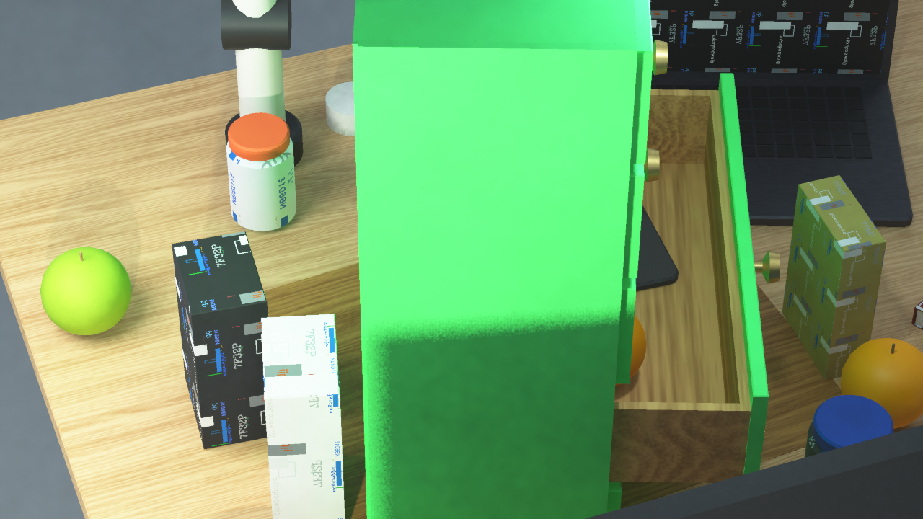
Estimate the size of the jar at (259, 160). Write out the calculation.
Physical size ≈ 11.3 cm
Edge pixels: (257, 112), (264, 230)
Size in pixels = sqrt((264 - 257)^2 + (230 - 112)^2) = 118 px
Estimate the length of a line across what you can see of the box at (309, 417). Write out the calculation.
Physical size ≈ 5.9 cm
Edge pixels: (266, 419), (340, 416)
Size in pixels = sqrt((340 - 266)^2 + (419 - 416)^2) = 74 px
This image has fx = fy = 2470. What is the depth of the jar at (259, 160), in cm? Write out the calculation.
Depth = focal length * physical size / size in pixels = 2470 * 11.3 / 118 = 236.5 cm
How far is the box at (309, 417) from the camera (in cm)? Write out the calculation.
Depth = focal length * physical size / size in pixels = 2470 * 5.9 / 74 = 196.9 cm
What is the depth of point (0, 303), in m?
3.646
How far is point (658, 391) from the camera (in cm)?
202.8
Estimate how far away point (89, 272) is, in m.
2.202
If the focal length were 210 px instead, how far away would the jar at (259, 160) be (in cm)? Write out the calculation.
Depth = focal length * physical size / size in pixels = 210 * 11.3 / 118 = 20.1 cm
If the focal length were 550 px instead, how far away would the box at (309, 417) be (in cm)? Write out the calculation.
Depth = focal length * physical size / size in pixels = 550 * 5.9 / 74 = 43.9 cm
